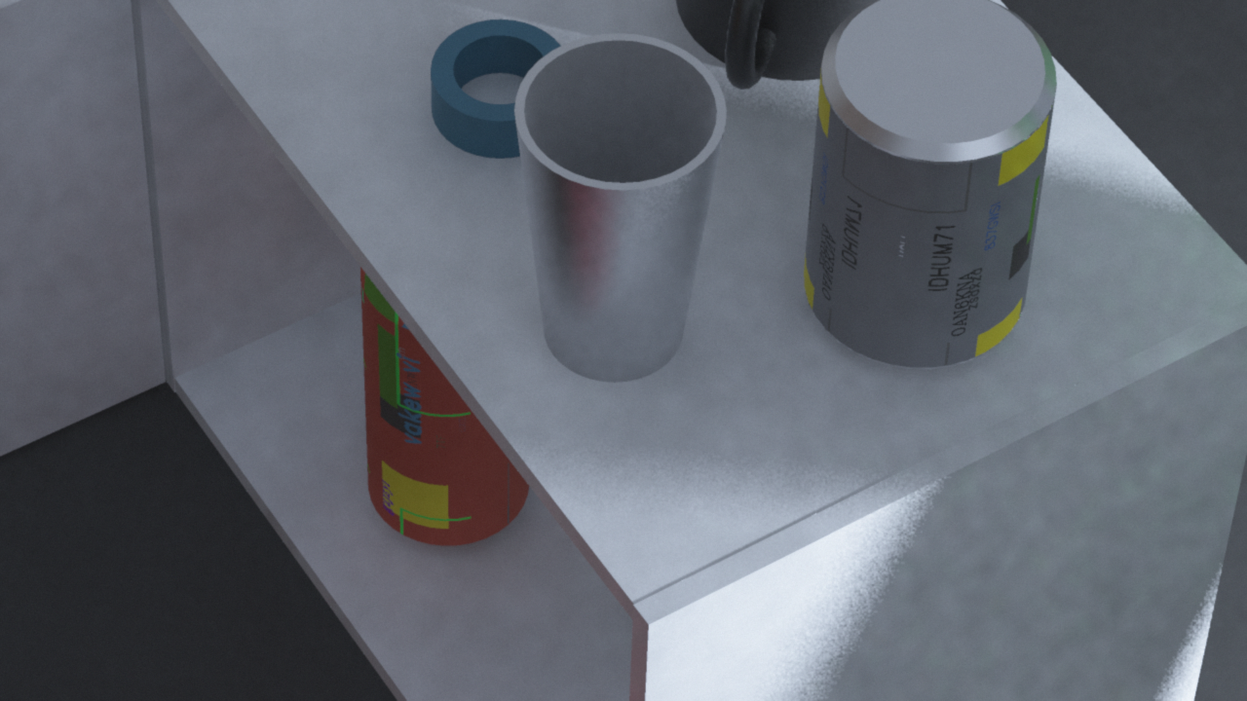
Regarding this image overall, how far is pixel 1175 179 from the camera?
1.833 m

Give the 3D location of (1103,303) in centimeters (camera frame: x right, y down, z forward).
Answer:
(15.9, -1.6, 147.1)

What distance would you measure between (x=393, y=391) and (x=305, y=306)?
0.144 m

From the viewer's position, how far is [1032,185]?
55.13 inches

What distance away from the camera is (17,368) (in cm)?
169.1

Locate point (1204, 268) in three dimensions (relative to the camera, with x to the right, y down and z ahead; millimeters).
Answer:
(195, -28, 1482)

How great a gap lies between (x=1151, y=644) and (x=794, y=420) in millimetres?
222

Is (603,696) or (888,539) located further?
(603,696)

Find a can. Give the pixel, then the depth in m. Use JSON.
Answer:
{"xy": [926, 179], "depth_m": 1.374}

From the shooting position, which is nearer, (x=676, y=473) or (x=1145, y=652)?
(x=676, y=473)

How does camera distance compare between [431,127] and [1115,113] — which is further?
[1115,113]

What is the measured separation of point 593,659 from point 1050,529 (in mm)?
239

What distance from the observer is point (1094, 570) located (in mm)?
1527

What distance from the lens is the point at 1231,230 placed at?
71.48 inches

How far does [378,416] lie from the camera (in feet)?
5.396

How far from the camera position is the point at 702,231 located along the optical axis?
140.8cm

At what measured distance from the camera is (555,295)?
1.418m
